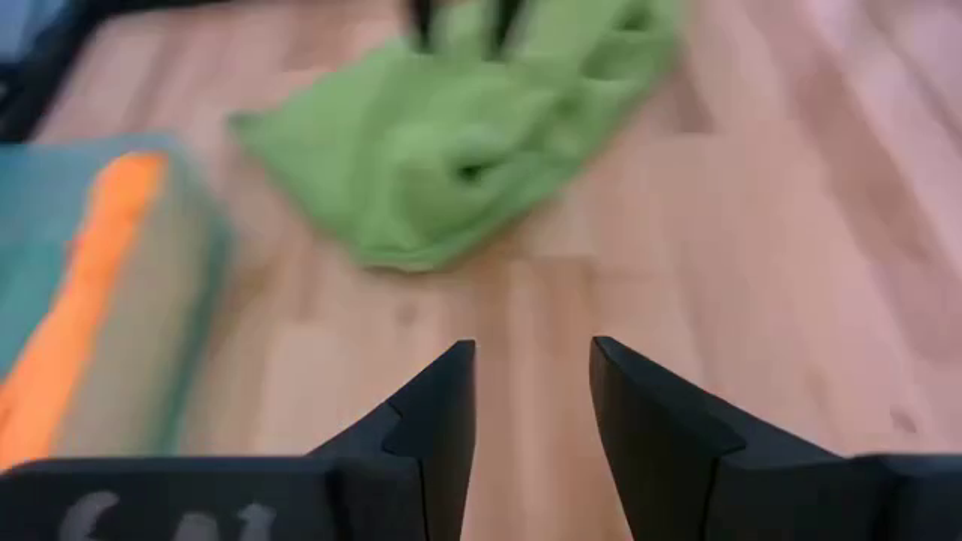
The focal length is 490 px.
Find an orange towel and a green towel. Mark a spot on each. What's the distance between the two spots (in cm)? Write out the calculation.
Orange towel: pixel (41, 382), depth: about 21.4 cm
Green towel: pixel (418, 148), depth: about 26.4 cm
Gap across the image: about 19.9 cm
Depth gap = 26.4 - 21.4 = 5.0 cm
Distance = sqrt(gap across the image^2 + depth gap^2) = sqrt(19.9^2 + 5.0^2) = 20.5 cm
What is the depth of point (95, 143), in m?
0.355
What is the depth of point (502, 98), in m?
0.321
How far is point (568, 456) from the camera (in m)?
0.216
